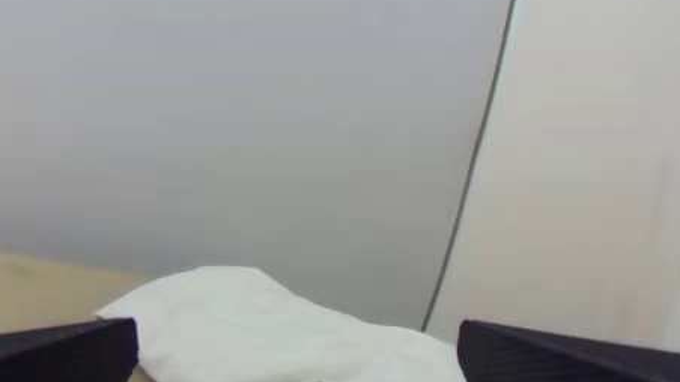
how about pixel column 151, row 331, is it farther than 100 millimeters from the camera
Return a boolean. true
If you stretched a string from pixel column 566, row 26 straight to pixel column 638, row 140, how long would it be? The Euclidean distance from pixel column 566, row 26 to pixel column 638, row 140 measures 226 millimeters.
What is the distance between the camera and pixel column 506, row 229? The camera sees pixel column 506, row 229 at a depth of 813 millimeters.
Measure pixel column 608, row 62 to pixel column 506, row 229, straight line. Straight-line distance, pixel column 608, row 62 to pixel column 506, row 229: 328 millimeters.
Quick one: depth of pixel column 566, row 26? By my estimate, pixel column 566, row 26 is 751 millimeters from the camera.
